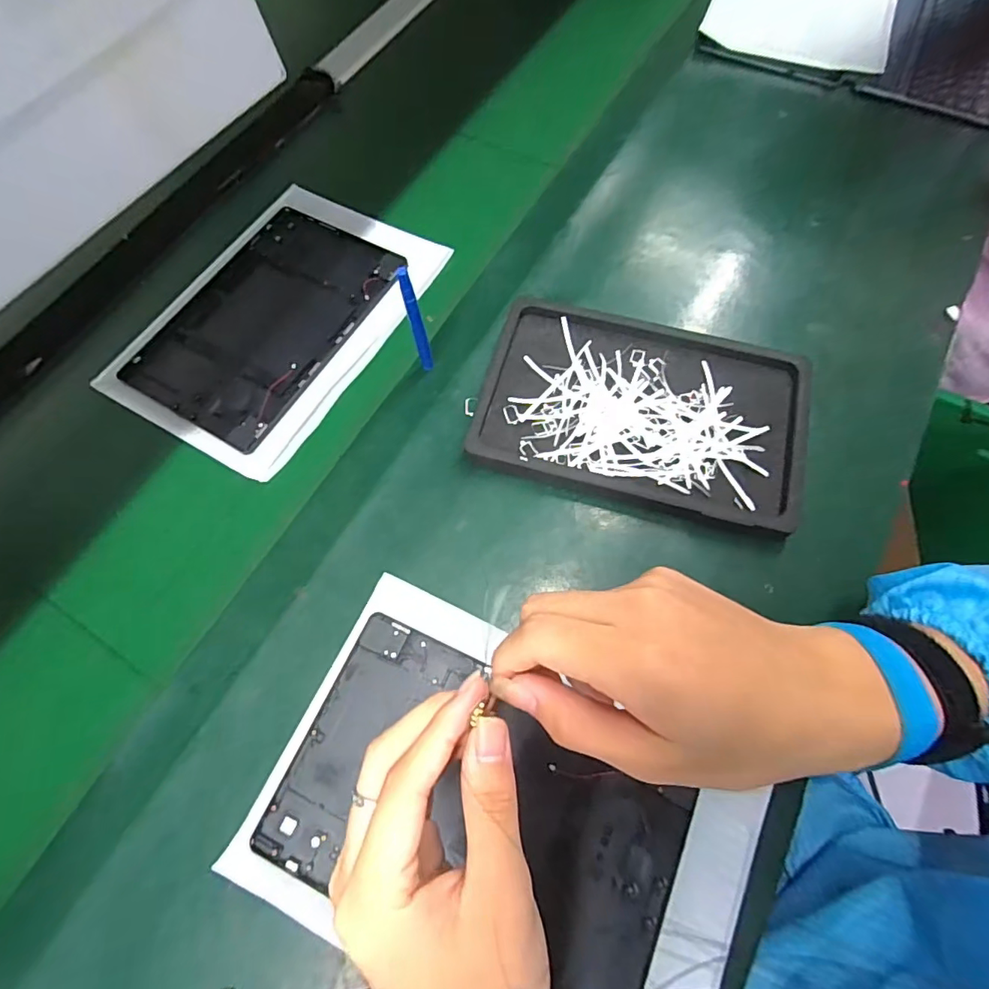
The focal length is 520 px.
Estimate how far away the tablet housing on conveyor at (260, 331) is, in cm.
48.1
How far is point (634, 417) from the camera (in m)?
0.402
